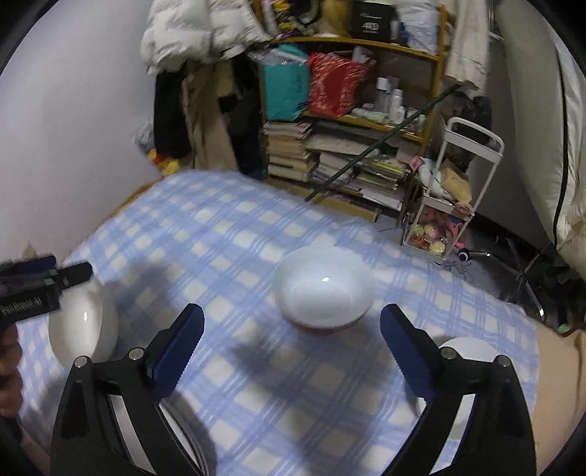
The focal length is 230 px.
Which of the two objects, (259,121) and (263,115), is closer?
(263,115)

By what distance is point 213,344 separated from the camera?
21.8 centimetres

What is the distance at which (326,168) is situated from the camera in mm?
940

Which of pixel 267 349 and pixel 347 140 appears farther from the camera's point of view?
pixel 347 140

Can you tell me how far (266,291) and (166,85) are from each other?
3.202ft

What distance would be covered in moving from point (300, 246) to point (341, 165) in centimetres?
69.8

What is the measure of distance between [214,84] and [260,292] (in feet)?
3.13

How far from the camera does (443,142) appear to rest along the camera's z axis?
0.48 m

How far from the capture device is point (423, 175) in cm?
63.4

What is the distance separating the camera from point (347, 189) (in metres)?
0.96

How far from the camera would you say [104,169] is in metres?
0.80

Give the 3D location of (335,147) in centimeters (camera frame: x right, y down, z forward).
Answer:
(17.9, -39.8, 86.7)

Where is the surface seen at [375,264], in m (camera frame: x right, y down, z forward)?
(0.116, 0.029, 0.300)

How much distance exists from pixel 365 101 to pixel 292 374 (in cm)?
100.7

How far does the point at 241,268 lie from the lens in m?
0.29

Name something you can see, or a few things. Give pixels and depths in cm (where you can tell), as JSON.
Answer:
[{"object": "cluttered bookshelf", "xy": [351, 121], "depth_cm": 74.4}, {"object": "red-sided bowl", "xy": [324, 289], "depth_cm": 27.7}, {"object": "white wire cart", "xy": [448, 208]}, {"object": "small white dish", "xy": [465, 347], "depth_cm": 16.8}, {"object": "large white bowl", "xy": [84, 325]}]

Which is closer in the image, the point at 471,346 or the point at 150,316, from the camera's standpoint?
the point at 471,346

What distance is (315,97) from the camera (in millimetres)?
733
